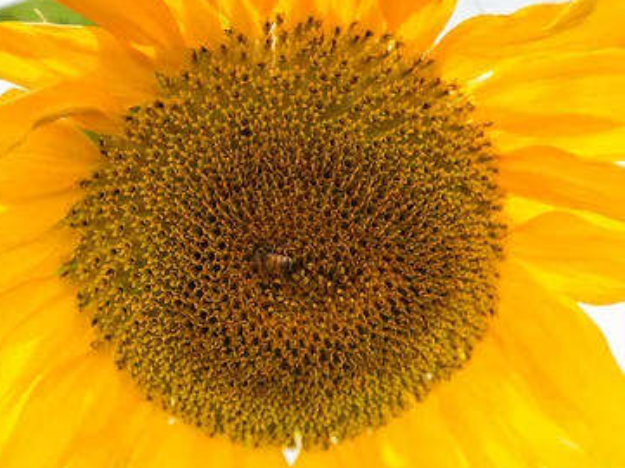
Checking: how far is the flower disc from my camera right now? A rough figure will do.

Estimated at 51cm.

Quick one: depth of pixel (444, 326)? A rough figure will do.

55cm.

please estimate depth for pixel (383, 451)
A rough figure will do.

The camera is 59cm from pixel (383, 451).

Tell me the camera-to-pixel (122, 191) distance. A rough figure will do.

52cm, roughly.

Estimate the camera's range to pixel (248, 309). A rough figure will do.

53cm.

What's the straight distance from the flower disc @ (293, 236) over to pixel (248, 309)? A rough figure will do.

3cm or so.

